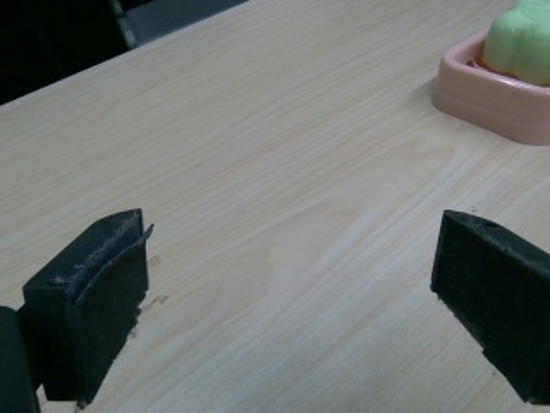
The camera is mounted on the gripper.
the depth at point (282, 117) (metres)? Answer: 0.287m.
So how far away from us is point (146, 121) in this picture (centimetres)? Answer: 31.2cm.
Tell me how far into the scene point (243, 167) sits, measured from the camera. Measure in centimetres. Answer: 25.4cm.
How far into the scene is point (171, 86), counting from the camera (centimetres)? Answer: 34.5cm.
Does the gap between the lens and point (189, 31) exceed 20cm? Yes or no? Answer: Yes.
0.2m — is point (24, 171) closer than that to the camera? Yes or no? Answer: No.
